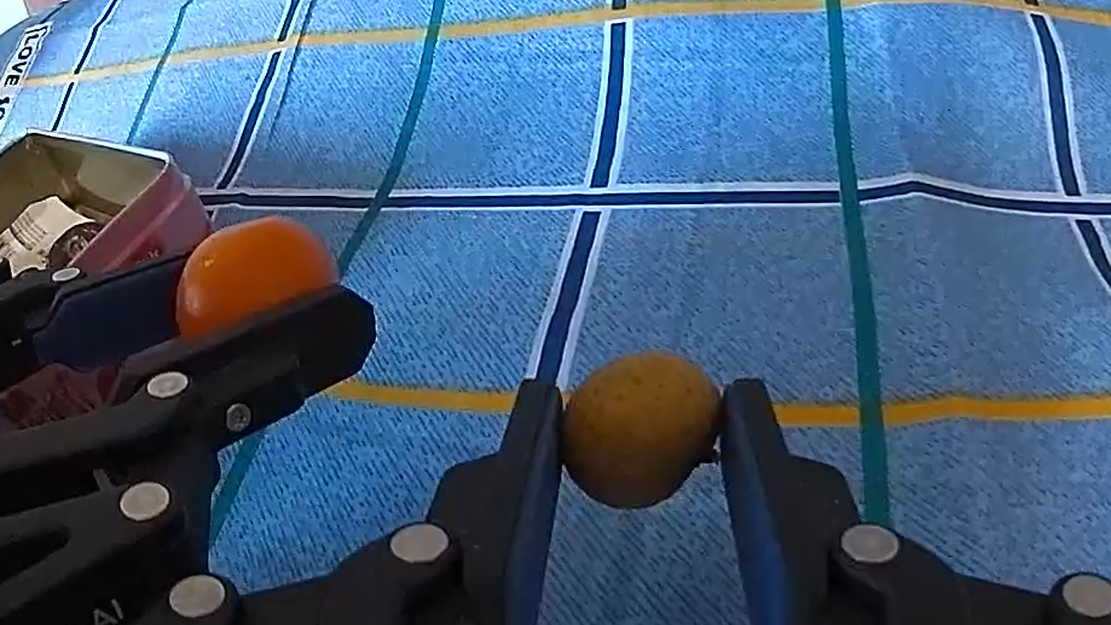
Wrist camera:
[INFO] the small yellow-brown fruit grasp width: 3 cm.
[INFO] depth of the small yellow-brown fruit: 11 cm.
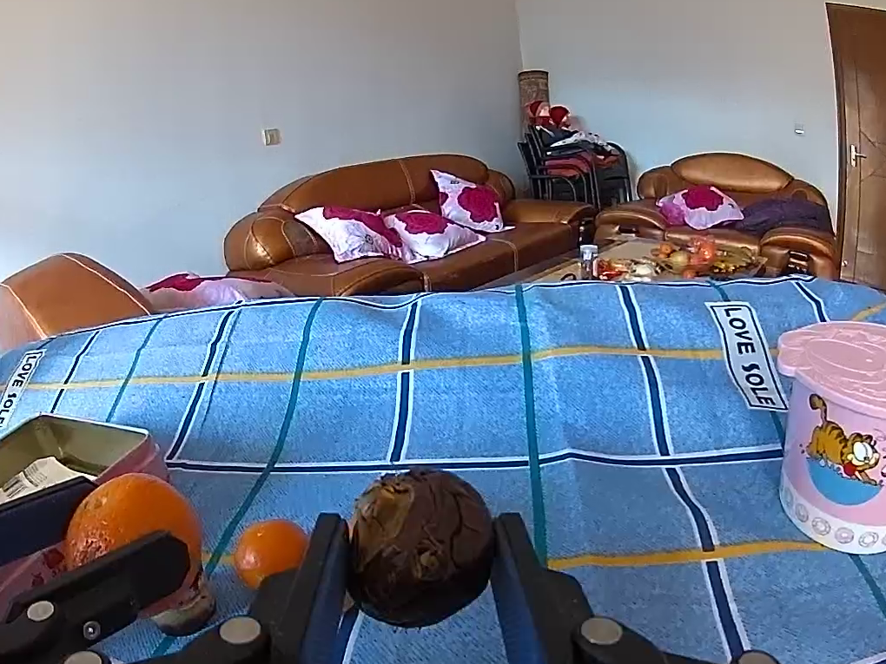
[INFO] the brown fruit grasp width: 3 cm.
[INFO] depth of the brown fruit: 10 cm.
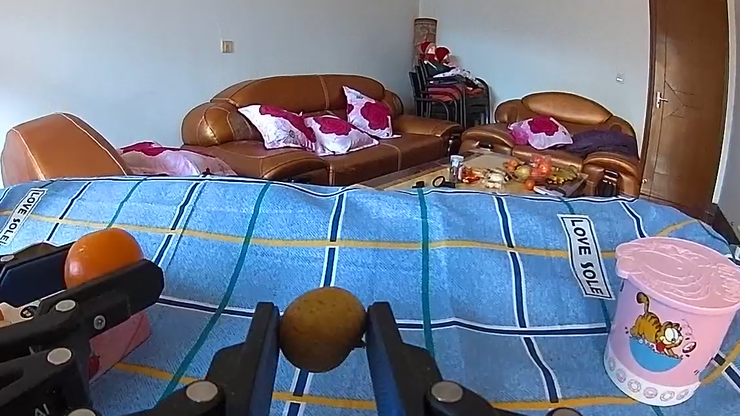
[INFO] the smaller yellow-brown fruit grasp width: 3 cm.
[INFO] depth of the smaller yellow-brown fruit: 11 cm.
